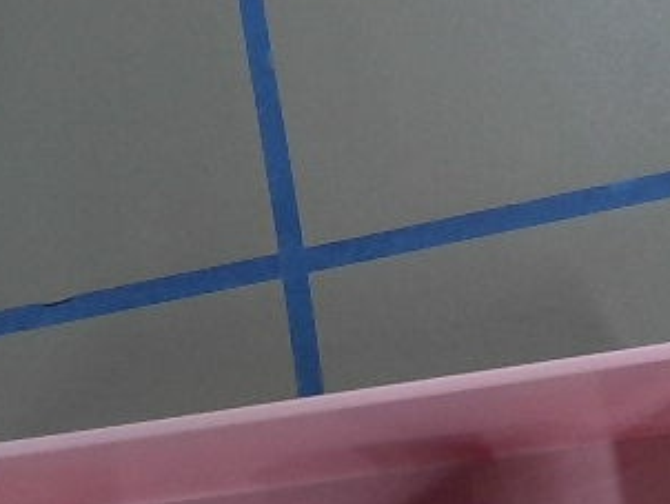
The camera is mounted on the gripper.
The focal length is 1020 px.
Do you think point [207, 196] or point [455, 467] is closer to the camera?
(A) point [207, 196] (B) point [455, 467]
(B) point [455, 467]
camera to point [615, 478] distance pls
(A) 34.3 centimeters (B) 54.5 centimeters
(A) 34.3 centimeters
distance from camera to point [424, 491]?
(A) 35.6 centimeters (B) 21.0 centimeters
(A) 35.6 centimeters
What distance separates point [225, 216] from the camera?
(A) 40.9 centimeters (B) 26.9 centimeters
(A) 40.9 centimeters
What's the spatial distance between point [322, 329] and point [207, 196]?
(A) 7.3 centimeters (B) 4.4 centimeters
(A) 7.3 centimeters
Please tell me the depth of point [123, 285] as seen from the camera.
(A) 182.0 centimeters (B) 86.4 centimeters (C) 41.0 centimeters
(C) 41.0 centimeters
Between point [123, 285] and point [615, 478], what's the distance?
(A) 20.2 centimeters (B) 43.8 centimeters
(A) 20.2 centimeters
